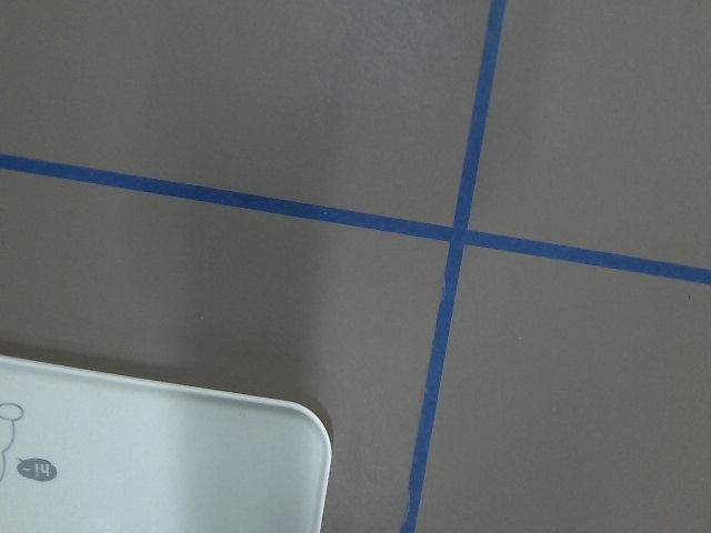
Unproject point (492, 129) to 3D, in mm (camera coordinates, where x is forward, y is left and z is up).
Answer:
(350, -93, 92)

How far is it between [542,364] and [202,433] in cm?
24.2

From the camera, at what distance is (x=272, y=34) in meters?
0.347

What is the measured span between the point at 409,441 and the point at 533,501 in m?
0.099

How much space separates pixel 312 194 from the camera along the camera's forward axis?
35.2 cm

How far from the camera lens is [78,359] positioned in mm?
357

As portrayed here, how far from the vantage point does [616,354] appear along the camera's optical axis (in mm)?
357

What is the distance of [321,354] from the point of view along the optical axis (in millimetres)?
357

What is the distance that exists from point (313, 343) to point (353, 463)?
0.295ft

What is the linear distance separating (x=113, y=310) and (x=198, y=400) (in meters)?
0.086

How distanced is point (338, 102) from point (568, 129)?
15.8cm

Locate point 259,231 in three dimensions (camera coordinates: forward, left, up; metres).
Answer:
(0.354, 0.066, 0.023)

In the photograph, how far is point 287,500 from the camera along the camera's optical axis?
0.359 m

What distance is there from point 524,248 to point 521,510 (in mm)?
186

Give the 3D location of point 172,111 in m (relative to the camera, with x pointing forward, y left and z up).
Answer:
(0.350, 0.125, 0.105)

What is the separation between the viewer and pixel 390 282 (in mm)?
355

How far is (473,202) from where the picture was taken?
13.87 inches

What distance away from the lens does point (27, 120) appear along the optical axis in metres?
0.350
